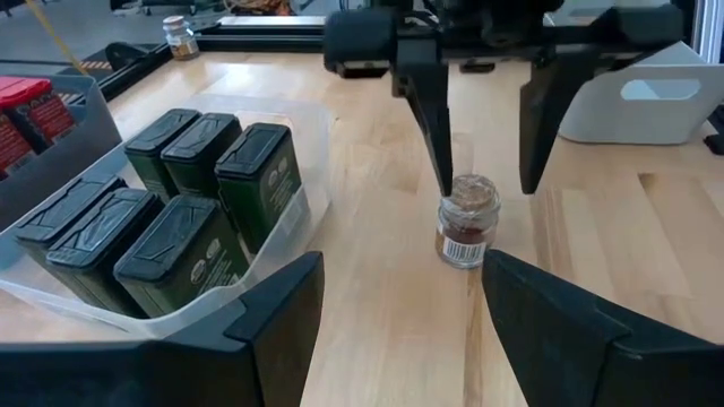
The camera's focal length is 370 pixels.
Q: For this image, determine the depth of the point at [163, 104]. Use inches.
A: 19.1 inches
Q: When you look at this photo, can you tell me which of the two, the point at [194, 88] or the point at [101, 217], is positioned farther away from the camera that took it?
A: the point at [194, 88]
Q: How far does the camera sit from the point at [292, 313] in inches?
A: 3.1 inches
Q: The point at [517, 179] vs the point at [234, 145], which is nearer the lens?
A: the point at [234, 145]
